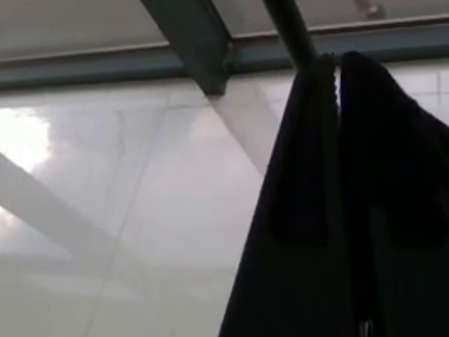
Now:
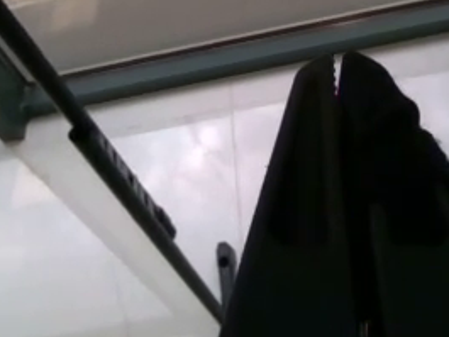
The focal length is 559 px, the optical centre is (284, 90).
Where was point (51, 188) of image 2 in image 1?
[240, 154]
